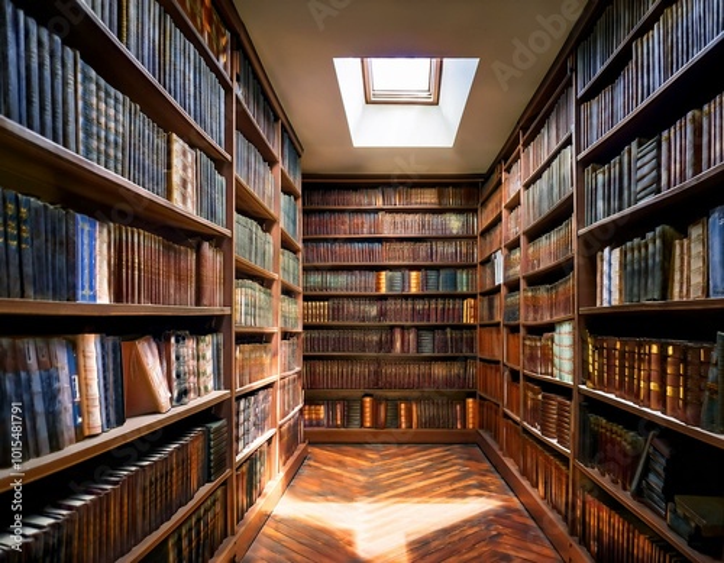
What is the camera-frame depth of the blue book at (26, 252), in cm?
100.3
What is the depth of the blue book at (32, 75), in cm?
101.8
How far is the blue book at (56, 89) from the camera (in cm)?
109.5
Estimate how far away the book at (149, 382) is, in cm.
155.3
